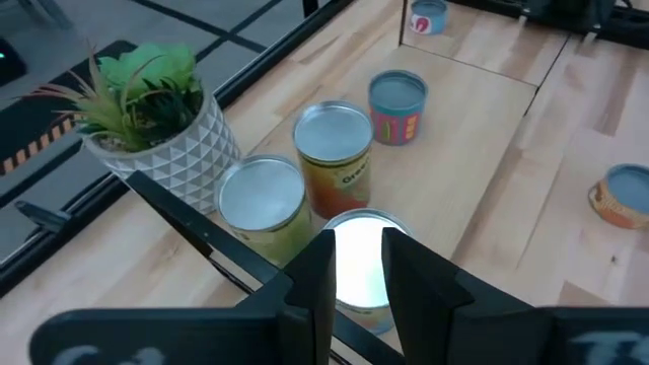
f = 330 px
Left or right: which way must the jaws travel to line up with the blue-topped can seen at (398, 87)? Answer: right
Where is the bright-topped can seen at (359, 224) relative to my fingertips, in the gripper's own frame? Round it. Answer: right: 1 cm, down: 5 cm and forward: 11 cm
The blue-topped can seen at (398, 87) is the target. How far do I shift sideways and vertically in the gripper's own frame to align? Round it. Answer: right: 7 cm and up: 3 cm
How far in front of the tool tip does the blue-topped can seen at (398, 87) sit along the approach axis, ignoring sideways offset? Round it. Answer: 29 cm
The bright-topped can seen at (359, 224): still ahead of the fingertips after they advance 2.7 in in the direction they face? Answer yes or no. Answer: yes
